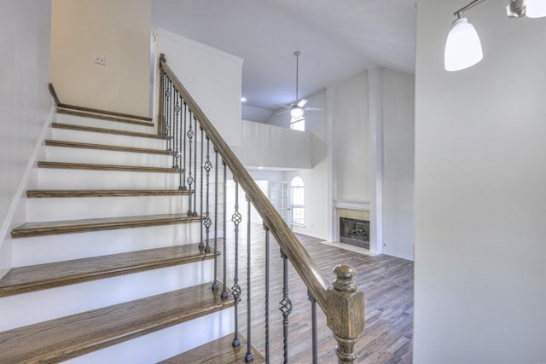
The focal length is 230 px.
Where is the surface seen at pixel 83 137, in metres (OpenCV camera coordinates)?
(-1.74, -0.41, 2.13)

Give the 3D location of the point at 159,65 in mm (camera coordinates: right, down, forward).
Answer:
(-1361, -1407, 2805)

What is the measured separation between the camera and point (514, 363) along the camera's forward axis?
60.7 inches

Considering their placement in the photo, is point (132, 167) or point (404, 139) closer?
point (132, 167)

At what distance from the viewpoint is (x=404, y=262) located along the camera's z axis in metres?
4.96

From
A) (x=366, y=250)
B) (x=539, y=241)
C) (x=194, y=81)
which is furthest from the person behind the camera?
(x=366, y=250)

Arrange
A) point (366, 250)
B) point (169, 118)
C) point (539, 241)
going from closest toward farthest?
point (539, 241) → point (169, 118) → point (366, 250)

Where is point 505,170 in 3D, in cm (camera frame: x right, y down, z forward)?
(160, -8, 161)

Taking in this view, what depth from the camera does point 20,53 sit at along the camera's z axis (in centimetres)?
135

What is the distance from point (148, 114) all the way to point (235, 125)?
1575 millimetres

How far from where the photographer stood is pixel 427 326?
1.92 metres

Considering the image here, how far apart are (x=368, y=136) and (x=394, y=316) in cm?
426

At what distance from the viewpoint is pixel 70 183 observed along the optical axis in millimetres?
1720

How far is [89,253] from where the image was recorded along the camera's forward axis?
4.48ft

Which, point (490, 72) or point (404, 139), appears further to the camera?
point (404, 139)

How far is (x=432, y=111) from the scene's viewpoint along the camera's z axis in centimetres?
195

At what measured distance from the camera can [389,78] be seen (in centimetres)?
560

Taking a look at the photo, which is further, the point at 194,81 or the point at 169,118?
the point at 194,81

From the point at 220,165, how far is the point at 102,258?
2919 millimetres

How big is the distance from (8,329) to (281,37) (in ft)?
17.9

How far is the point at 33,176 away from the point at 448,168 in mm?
3003

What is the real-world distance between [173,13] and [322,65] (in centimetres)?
345

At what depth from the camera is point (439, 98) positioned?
191cm
